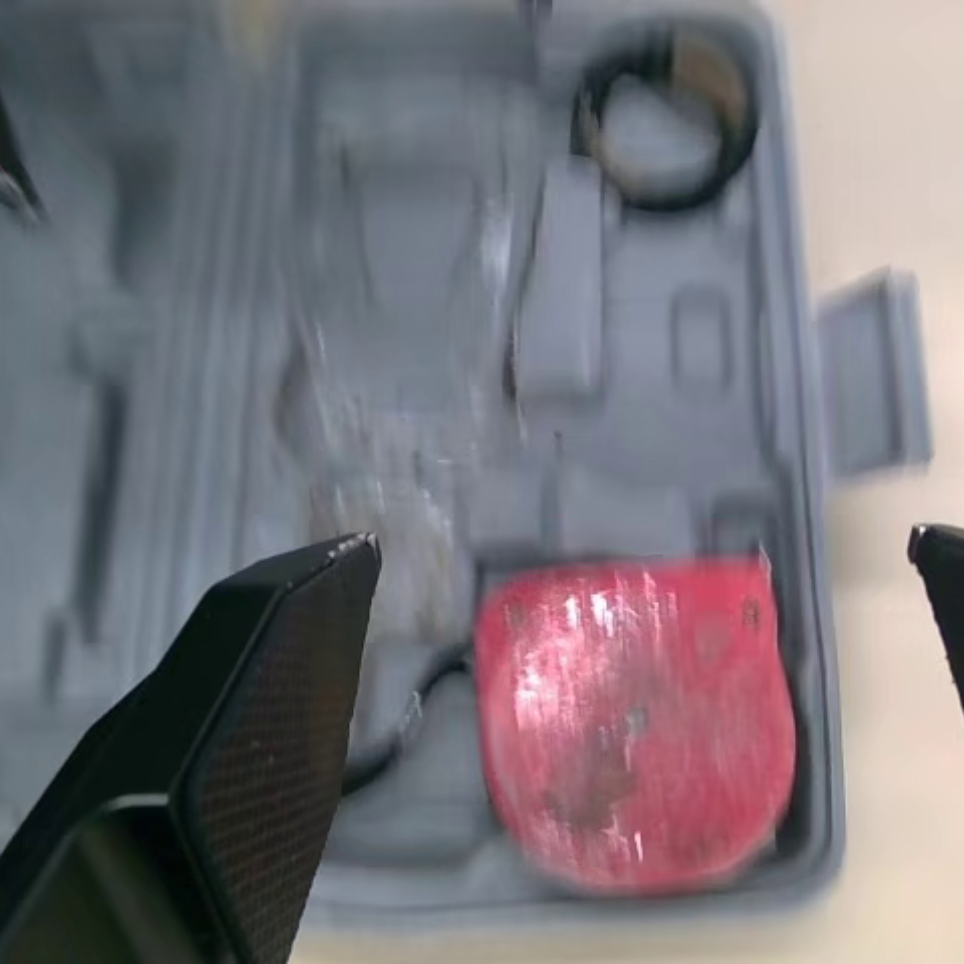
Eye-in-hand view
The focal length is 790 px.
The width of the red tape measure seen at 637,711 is 6 centimetres.
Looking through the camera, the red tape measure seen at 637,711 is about 15 centimetres away.
